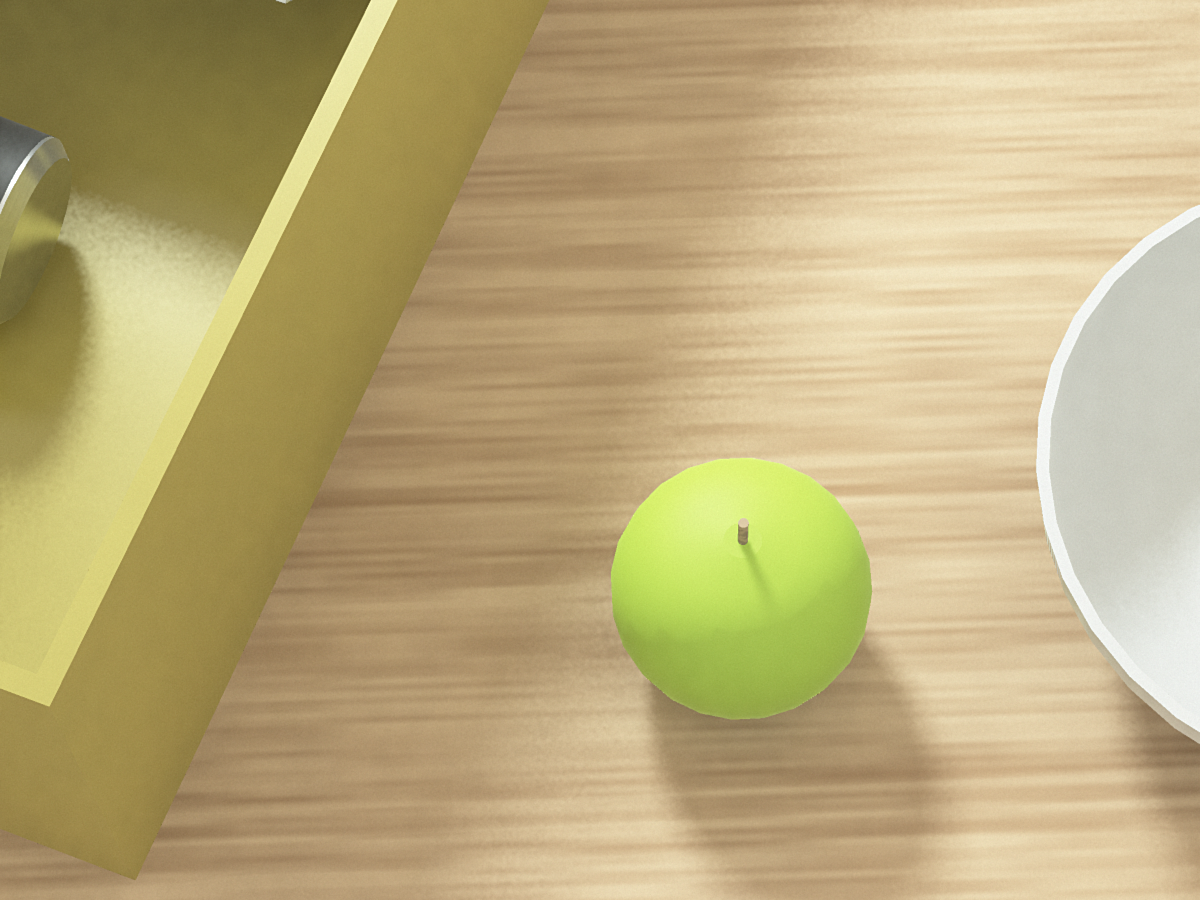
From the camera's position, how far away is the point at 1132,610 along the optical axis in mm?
813

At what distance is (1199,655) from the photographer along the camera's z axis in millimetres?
815

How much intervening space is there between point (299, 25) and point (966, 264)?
19.5cm

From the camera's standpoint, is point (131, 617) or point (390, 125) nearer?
point (131, 617)

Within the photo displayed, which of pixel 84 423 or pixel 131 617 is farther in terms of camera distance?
pixel 84 423

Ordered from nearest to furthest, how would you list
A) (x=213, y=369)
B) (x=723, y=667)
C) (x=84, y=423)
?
1. (x=213, y=369)
2. (x=723, y=667)
3. (x=84, y=423)

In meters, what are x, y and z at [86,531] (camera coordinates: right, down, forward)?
(-0.131, 0.021, 0.842)

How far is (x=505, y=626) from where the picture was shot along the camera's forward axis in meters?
0.832

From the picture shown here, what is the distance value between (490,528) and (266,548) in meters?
0.060

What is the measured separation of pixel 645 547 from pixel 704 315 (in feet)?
0.338

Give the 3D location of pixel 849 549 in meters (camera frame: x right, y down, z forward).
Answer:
(0.060, 0.024, 0.786)

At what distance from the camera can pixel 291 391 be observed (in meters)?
0.794

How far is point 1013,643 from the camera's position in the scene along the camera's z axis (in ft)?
2.711

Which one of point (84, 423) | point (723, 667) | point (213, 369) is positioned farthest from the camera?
point (84, 423)

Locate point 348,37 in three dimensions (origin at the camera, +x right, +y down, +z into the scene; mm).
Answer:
(-69, -113, 903)

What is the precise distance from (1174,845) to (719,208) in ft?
0.686

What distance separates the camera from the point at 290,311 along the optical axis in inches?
30.34

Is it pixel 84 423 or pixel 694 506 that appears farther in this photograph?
pixel 84 423

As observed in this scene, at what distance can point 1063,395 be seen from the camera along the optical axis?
812 millimetres

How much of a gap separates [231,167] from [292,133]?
1.9 cm

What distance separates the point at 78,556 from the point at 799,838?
0.646ft

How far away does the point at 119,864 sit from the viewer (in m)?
0.797

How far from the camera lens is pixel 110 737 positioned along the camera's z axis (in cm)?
74.6
